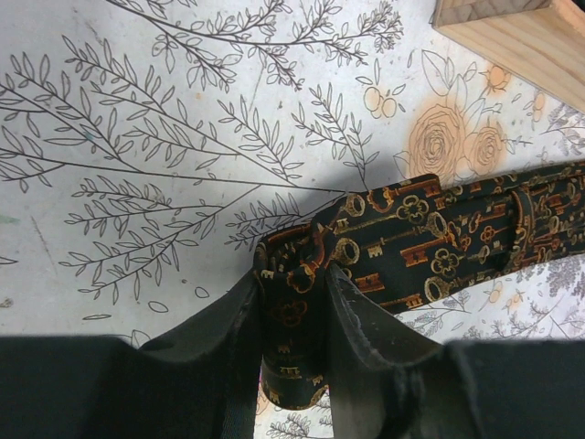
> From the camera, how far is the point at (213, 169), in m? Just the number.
0.133
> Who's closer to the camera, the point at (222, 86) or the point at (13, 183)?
point at (13, 183)
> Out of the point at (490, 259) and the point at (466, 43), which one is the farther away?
point at (490, 259)
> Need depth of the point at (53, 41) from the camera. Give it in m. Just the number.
0.102
